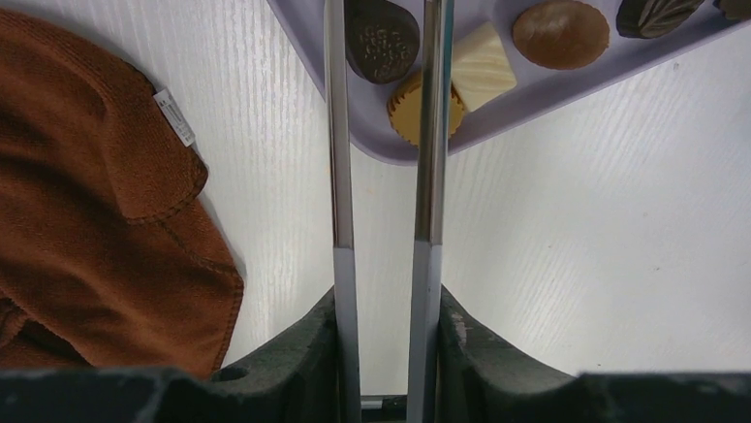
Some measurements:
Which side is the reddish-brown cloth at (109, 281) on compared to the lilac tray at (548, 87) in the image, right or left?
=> Left.
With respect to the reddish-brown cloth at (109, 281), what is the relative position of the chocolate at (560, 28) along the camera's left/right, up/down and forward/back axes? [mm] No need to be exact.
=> 197 mm right; 98 mm up; 43 mm back.
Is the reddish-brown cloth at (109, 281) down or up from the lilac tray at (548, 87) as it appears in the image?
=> Down.
